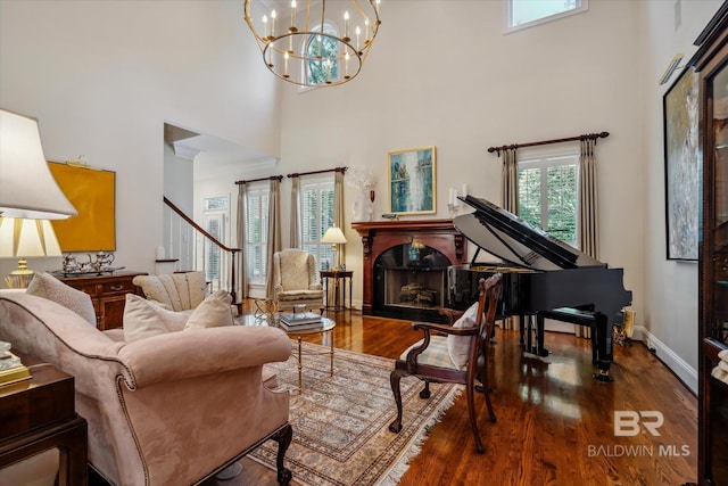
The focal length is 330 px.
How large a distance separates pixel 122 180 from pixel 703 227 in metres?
5.33

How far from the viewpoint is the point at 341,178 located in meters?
6.07

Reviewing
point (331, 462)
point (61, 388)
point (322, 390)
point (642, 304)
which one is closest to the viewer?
point (61, 388)

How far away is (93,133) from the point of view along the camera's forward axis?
3881mm

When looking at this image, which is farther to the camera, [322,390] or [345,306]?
[345,306]

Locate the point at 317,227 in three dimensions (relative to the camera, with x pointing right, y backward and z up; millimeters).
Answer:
(-921, -6523, 318)

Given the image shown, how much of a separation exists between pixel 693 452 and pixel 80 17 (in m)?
6.69

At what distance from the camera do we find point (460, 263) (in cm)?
486

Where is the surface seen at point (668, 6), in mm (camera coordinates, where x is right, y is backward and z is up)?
(2980, -3195, 2317)

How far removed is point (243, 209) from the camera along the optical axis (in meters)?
7.31

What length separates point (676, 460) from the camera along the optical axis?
5.94ft

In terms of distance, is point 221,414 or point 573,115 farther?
point 573,115

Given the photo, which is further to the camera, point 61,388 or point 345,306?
point 345,306

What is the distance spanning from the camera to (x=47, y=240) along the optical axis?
257cm

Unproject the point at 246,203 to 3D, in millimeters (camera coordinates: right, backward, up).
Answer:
(-2653, -7352, 897)

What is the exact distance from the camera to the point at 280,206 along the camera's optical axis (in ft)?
22.4

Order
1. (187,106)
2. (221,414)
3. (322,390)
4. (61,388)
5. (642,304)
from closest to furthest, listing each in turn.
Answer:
1. (61,388)
2. (221,414)
3. (322,390)
4. (642,304)
5. (187,106)

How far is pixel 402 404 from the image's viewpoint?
228cm

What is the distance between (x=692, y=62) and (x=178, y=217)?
6335 millimetres

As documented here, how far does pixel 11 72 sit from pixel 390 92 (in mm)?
4808

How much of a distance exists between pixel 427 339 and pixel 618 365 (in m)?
2.53

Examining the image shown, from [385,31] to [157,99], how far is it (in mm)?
3924

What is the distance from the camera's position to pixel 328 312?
5770mm
